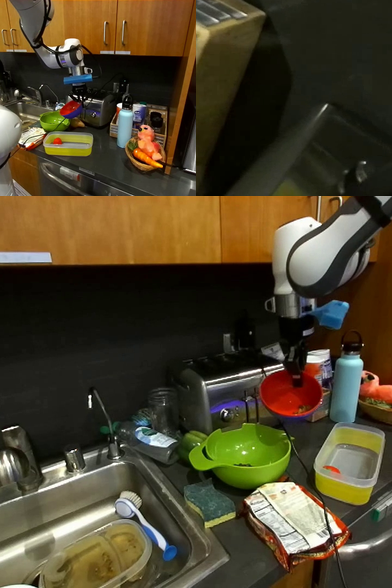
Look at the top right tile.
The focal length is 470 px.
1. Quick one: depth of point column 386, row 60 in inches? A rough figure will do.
Around 14 inches
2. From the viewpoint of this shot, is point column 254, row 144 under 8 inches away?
No
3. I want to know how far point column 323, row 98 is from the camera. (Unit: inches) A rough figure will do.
Around 15 inches
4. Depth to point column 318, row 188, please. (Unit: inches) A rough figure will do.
Around 10 inches
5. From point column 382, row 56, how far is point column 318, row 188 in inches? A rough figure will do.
Around 5 inches
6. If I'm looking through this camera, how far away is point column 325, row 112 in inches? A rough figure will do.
Around 13 inches
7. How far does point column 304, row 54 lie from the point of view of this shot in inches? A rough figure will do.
Around 15 inches
